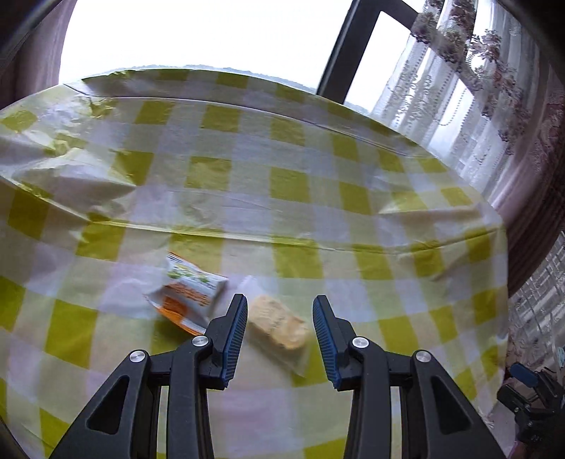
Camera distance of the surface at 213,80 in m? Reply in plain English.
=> The surface at 213,80 has a depth from the camera of 0.293 m.
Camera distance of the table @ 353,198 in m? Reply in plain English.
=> The table @ 353,198 has a depth from the camera of 0.322 m.
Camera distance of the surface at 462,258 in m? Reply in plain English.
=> The surface at 462,258 has a depth from the camera of 0.263 m.
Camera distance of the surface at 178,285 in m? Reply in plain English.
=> The surface at 178,285 has a depth from the camera of 0.151 m.
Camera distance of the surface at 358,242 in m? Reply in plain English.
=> The surface at 358,242 has a depth from the camera of 0.285 m.
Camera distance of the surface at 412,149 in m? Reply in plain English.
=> The surface at 412,149 has a depth from the camera of 0.411 m.
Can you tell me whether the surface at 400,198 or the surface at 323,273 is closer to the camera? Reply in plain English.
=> Comparing the surface at 400,198 with the surface at 323,273, the nearer to the camera is the surface at 323,273.
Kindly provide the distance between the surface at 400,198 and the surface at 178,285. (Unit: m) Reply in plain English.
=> distance from the surface at 400,198 to the surface at 178,285 is roughly 0.363 m
